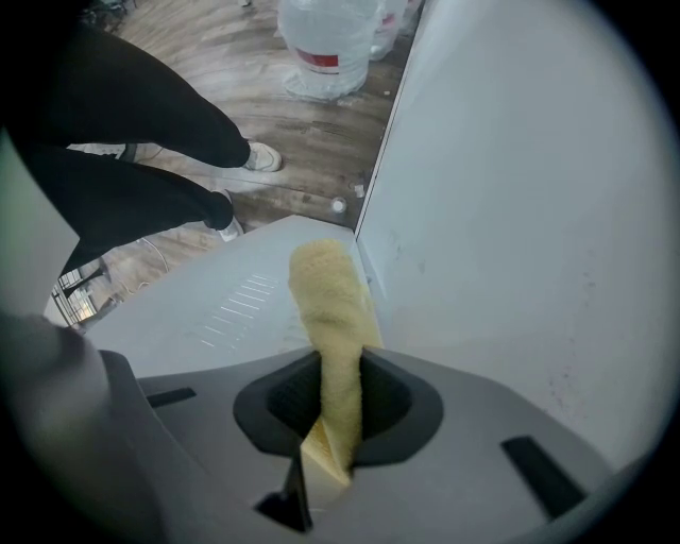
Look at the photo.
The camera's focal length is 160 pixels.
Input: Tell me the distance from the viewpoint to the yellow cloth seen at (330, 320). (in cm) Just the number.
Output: 10.2
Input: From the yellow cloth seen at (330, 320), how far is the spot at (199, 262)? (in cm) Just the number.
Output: 20.5
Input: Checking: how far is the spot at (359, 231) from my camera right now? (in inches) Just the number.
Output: 24.4
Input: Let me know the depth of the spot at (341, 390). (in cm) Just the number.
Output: 9.2
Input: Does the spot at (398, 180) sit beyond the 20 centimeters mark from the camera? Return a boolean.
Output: true
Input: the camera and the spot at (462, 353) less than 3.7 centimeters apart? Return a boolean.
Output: false
